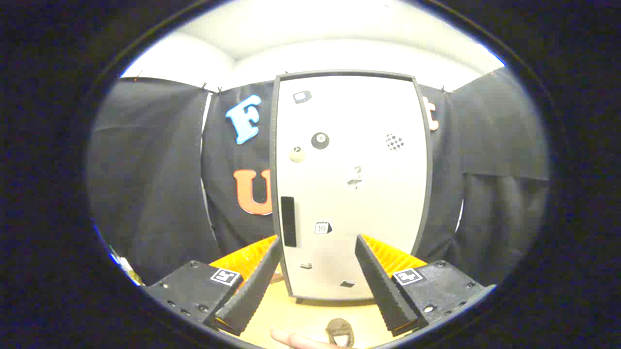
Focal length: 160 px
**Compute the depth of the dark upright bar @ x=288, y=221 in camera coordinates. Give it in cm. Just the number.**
36.6

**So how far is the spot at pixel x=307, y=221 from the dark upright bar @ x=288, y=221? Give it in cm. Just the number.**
4.6

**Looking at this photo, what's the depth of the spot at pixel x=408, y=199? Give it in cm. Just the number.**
31.7

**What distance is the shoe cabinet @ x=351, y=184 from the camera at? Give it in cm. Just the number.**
33.5

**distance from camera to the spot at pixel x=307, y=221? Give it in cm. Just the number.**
35.8

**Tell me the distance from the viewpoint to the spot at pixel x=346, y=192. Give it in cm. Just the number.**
33.8

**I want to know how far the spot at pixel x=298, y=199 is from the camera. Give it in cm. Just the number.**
35.7

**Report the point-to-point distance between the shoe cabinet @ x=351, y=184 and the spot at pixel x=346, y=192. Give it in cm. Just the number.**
2.2

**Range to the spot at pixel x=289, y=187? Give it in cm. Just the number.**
35.7

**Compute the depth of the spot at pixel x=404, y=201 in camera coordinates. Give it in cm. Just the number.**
31.9

